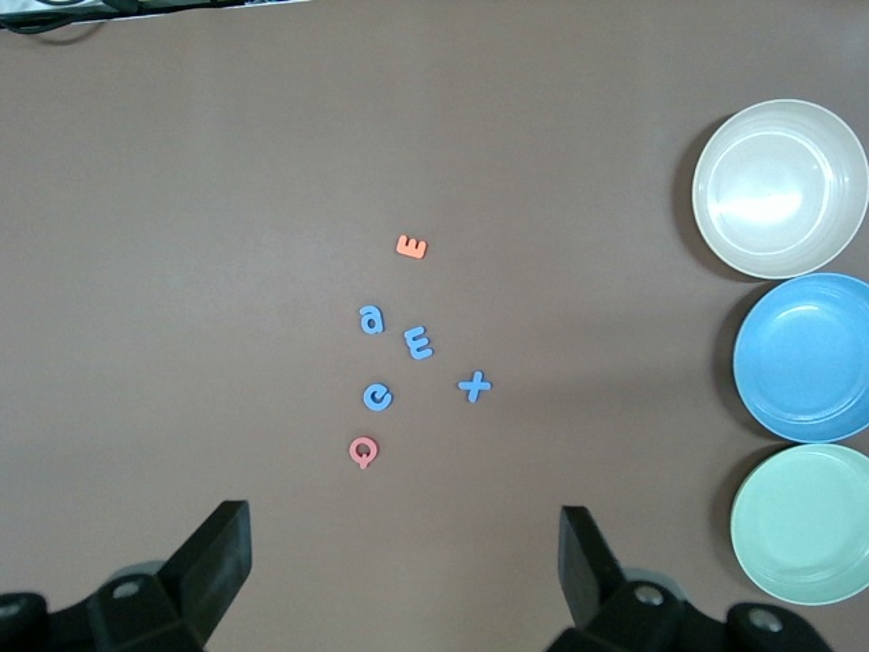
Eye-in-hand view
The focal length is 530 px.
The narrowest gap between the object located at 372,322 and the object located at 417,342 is 2.7 cm.
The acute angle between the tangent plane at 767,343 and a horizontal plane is 9 deg.
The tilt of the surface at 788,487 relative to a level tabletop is 3 deg.
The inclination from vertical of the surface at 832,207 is 67 deg.
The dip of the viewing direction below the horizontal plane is 86 deg.
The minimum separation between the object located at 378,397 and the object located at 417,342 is 4.9 cm.
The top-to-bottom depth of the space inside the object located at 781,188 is 1.8 cm.
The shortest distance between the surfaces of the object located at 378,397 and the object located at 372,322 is 6.2 cm.
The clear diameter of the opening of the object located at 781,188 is 18.4 cm.
